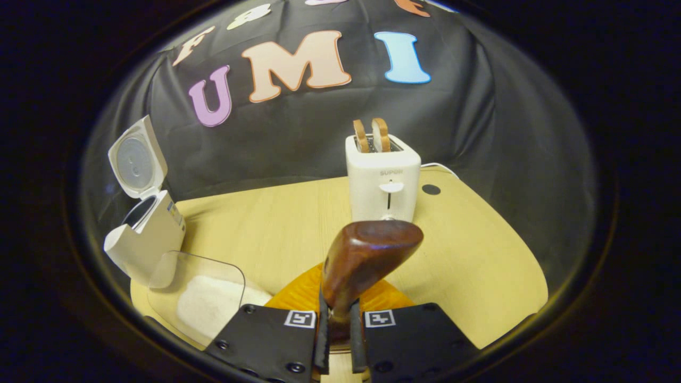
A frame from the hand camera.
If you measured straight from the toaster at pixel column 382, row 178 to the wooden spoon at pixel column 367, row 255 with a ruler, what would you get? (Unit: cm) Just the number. 21.9
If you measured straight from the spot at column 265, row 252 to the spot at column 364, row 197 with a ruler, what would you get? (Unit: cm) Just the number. 24.2
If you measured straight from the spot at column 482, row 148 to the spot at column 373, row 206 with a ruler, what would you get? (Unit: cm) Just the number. 65.5
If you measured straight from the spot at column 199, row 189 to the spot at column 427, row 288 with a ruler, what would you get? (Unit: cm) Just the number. 104.7
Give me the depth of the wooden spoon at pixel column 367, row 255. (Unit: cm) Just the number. 6.0
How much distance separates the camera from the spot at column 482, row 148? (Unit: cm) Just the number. 52.3
